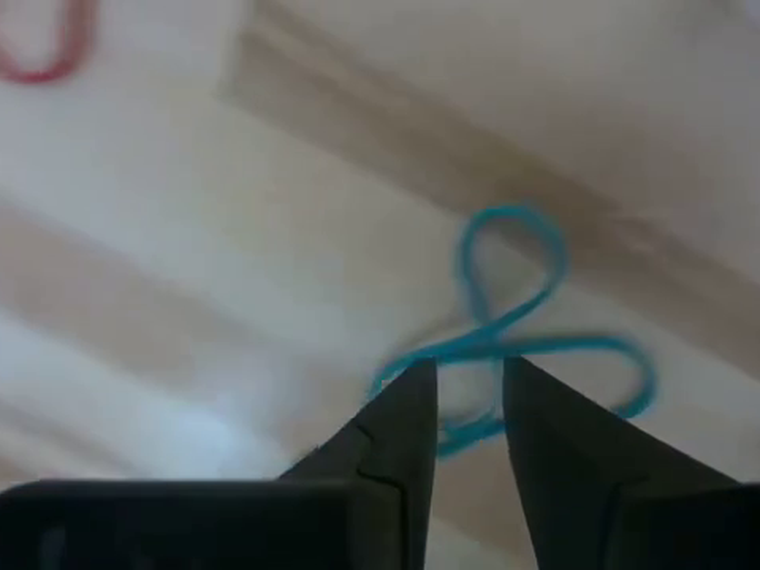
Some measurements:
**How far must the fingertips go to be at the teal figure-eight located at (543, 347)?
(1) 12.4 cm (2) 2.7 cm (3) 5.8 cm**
2

